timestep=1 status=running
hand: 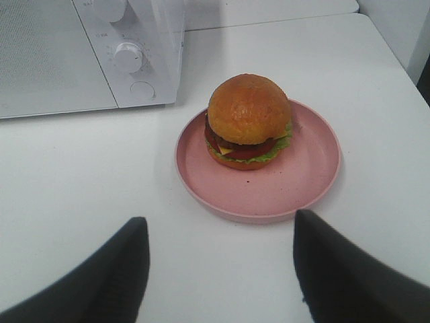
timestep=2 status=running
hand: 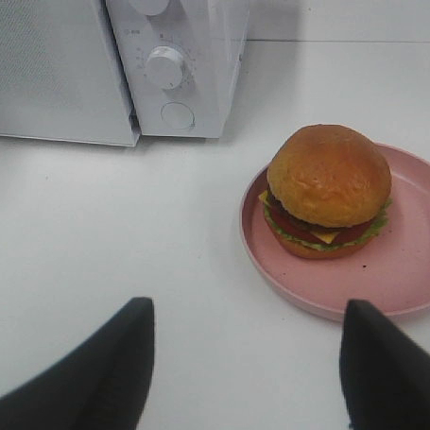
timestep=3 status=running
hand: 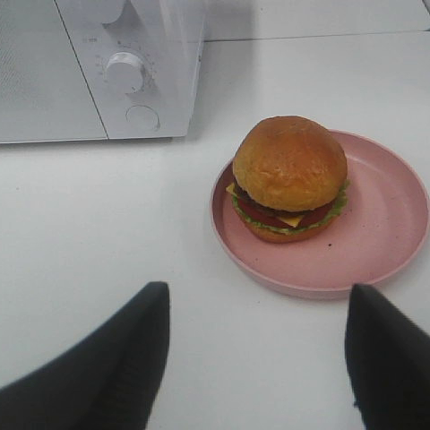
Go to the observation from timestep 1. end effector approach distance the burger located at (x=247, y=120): 267 millimeters
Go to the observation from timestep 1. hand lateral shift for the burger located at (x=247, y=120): Right: 37 millimeters
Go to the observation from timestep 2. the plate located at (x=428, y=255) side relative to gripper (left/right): Right
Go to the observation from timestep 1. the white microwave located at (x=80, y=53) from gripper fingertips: 419 millimeters
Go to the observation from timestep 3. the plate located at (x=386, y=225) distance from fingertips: 323 millimeters
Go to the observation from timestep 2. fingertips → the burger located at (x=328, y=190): 253 millimeters
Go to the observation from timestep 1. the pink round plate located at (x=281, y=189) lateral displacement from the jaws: Right: 82 millimeters
